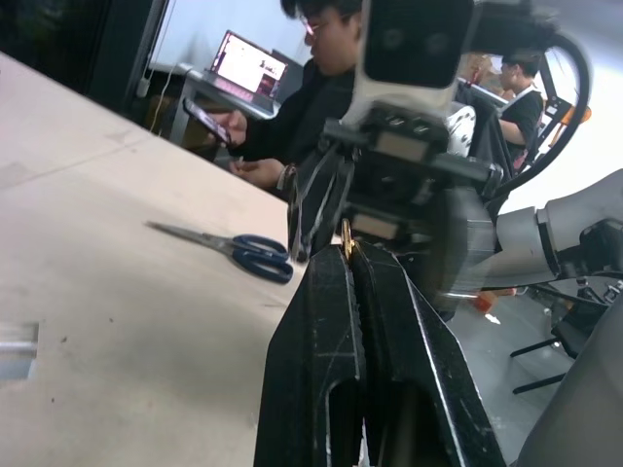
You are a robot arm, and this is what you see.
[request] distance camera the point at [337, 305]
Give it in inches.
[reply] Roughly 2.7 inches from the viewpoint.
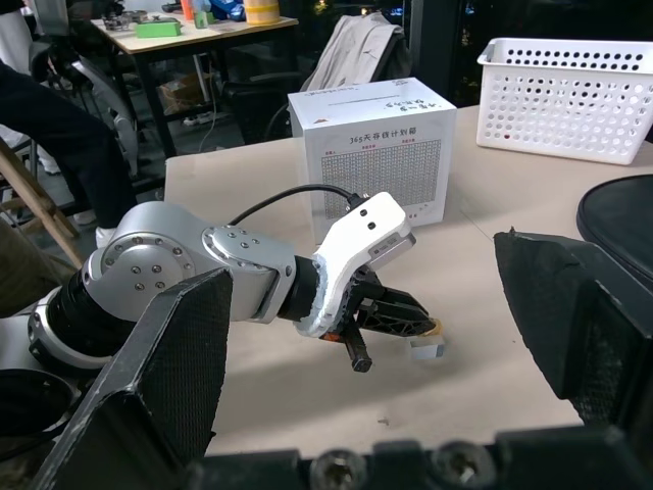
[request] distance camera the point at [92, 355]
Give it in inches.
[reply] Roughly 10.0 inches from the viewpoint.
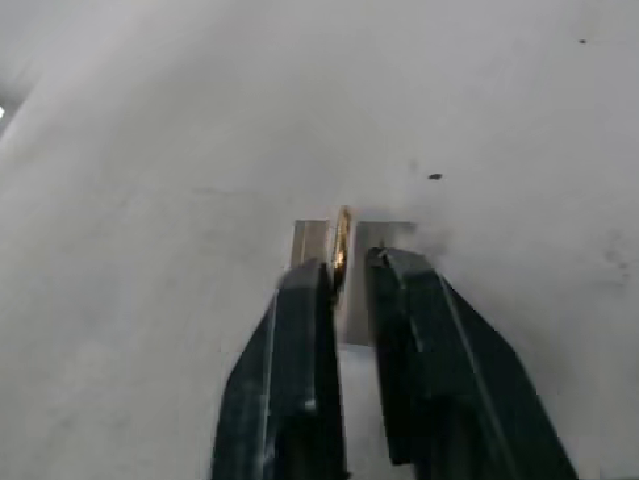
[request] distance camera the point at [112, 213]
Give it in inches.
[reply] Roughly 5.8 inches from the viewpoint.
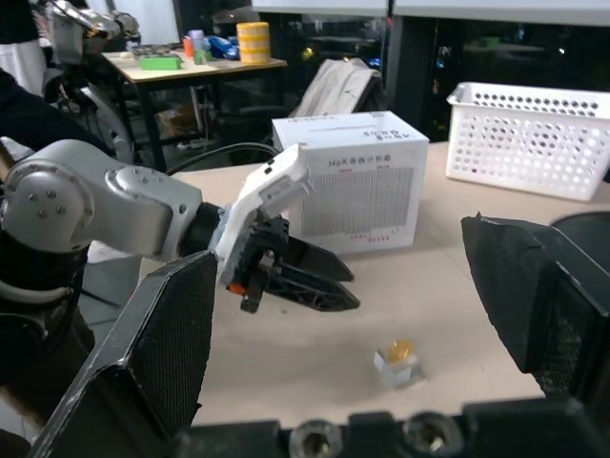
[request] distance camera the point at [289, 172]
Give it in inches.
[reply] Roughly 9.2 inches from the viewpoint.
